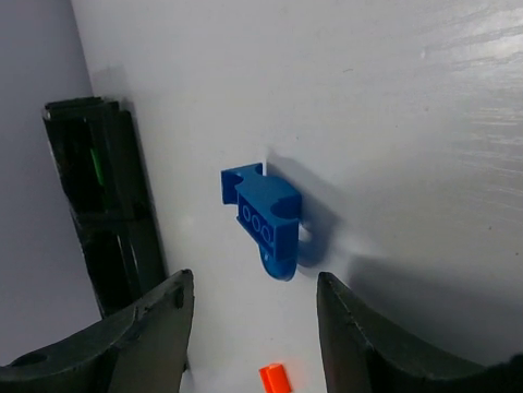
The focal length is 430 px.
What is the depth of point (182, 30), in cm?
23.4
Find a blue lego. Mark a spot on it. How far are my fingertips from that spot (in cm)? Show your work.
Where the fingertips would meet: pixel (253, 280), depth ≈ 14.9 cm
Blue lego: pixel (268, 202), depth ≈ 15.4 cm
Ahead = object depth − fingertip depth = 15.4 − 14.9 = 0.5 cm
Right of the fingertips ≈ 0.5 cm
Down from the fingertips ≈ -2.7 cm
Total distance = √(ahead² + right² + down²) = √(0.5² + 0.5² + (-2.7)²) = 2.8 cm
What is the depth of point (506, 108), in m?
0.08
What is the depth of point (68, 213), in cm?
80.7
